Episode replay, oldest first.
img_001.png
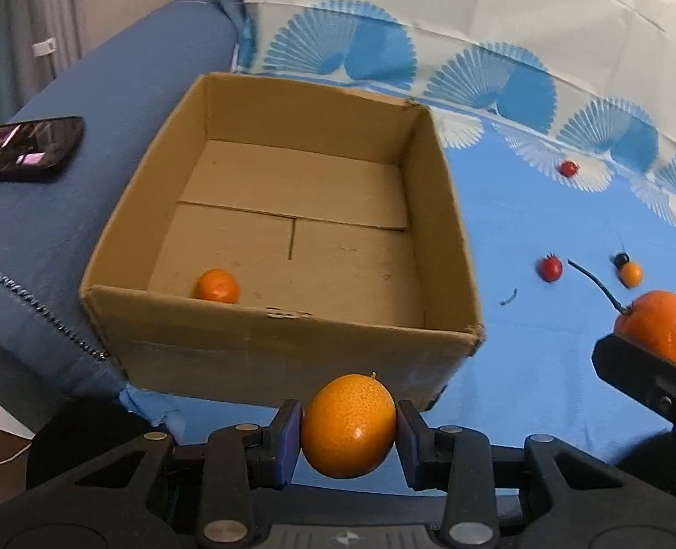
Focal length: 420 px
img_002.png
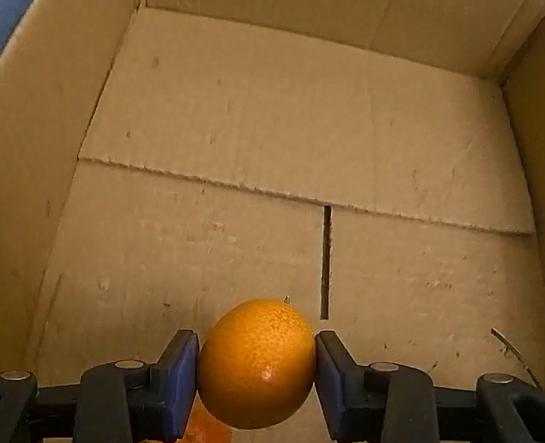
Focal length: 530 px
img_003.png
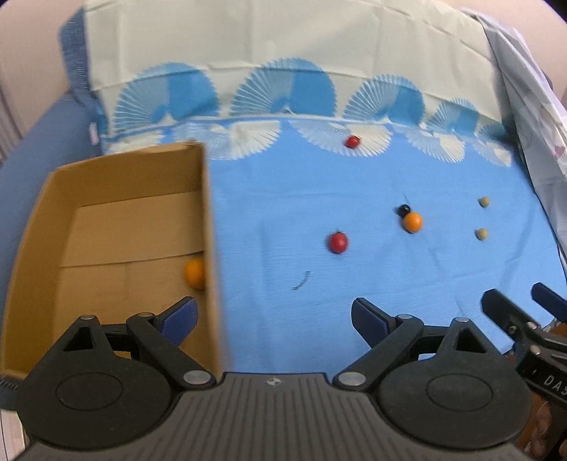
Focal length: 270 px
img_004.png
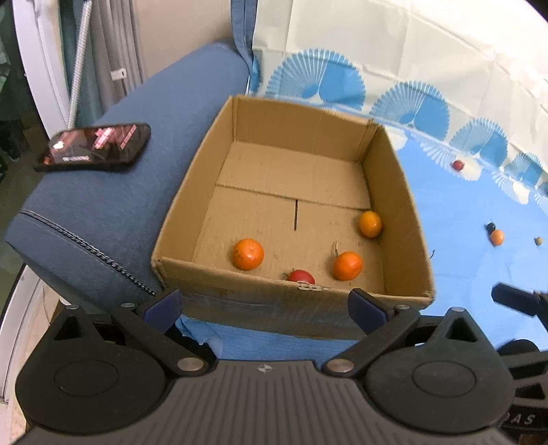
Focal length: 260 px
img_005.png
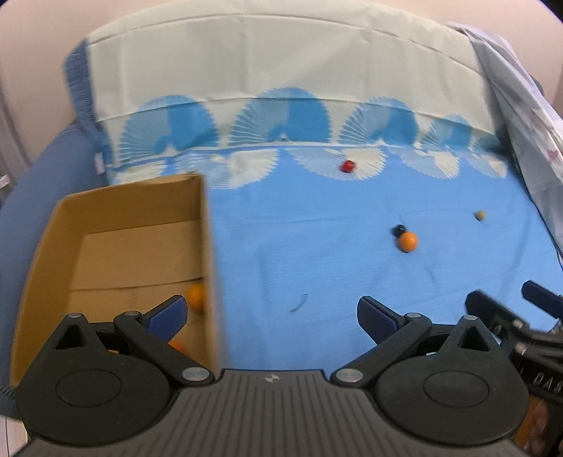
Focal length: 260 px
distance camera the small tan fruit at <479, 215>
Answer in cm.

Roughly 52.1 centimetres from the viewpoint.

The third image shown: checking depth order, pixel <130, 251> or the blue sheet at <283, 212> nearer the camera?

Should be pixel <130, 251>.

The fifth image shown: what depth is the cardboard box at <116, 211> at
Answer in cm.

41.4 centimetres, roughly.

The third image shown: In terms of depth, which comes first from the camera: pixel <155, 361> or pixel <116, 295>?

Pretty sure it's pixel <155, 361>.

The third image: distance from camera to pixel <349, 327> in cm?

Approximately 35.3 centimetres.

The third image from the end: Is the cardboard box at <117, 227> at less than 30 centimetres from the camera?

No

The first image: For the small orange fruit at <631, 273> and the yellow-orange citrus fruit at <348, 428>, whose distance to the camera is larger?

The small orange fruit sits farther back.

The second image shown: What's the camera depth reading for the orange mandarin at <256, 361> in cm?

12.5 centimetres from the camera.

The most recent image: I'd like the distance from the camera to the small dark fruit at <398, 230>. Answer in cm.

The camera is 48.3 centimetres from the small dark fruit at <398, 230>.

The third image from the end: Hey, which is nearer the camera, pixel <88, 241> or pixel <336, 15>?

It's pixel <88, 241>.

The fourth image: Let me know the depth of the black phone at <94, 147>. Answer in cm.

Approximately 23.6 centimetres.

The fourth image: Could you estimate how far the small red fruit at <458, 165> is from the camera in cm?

Somewhere near 55.7 centimetres.

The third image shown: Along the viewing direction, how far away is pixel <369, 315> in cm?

That's 11.6 centimetres.

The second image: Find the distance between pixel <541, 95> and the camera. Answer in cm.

The camera is 30.1 centimetres from pixel <541, 95>.

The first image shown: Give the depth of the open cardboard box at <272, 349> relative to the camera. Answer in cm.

That's 28.2 centimetres.

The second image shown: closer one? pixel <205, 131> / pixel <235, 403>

That's pixel <235, 403>.

